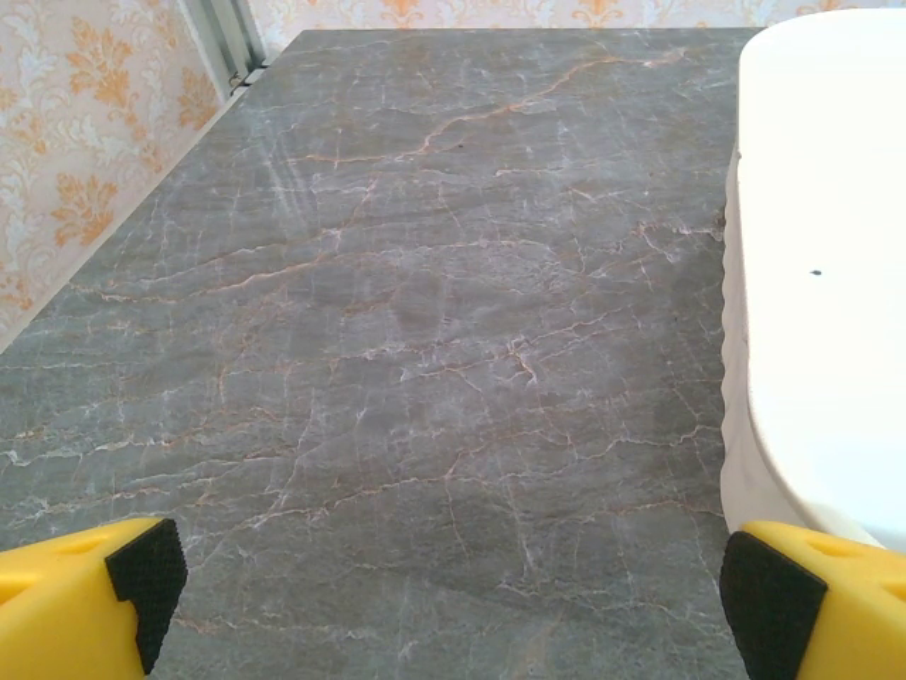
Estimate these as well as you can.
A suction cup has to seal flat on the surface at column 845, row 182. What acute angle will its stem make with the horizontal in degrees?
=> 79 degrees
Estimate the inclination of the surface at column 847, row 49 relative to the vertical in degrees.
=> 16 degrees
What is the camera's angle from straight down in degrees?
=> 40 degrees
